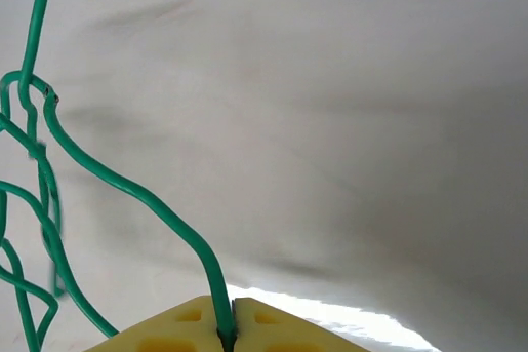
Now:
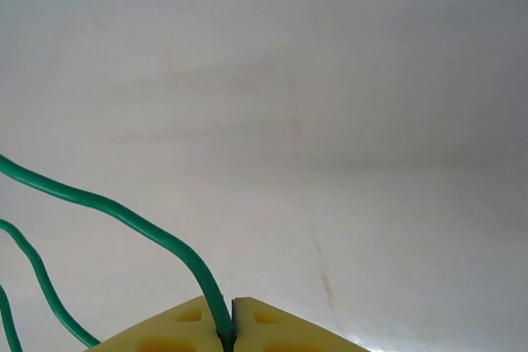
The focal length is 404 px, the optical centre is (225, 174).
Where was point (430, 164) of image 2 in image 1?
[440, 130]
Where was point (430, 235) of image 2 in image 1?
[434, 242]
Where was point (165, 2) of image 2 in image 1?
out of view
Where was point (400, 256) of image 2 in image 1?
[386, 269]
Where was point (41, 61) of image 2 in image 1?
out of view
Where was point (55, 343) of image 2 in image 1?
out of view
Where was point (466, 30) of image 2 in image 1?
out of view
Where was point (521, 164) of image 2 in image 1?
out of view
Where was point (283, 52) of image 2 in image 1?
out of view
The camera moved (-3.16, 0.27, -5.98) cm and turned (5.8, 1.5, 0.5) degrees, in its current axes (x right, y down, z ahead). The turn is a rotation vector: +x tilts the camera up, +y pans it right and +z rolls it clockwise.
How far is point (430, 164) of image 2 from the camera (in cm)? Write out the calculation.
Match in image 1: (440, 130)
Lens distortion: small
Without the rotation = (440, 130) rotated by (-5.8, -1.5, -0.5) degrees = (425, 170)
Parallax in y = 170 - 164 = 6 px, too small to triangulate
Estimated depth ~ 16.1 cm
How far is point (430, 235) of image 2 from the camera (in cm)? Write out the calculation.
Match in image 1: (434, 242)
Lens distortion: small
Without the rotation = (434, 242) rotated by (-5.8, -1.5, -0.5) degrees = (426, 282)
Parallax in y = 282 - 235 = 47 px
Pixels from centre = 282 - 174 = 108 px
Depth = (focal length * move down - pixels from centre * move ahead) / parallax = (404 * 0.27 - 108 * (-5.98)) / 47 = (109.08 - (-645.84)) / 47 = 754.92 / 47 = 16.1 cm
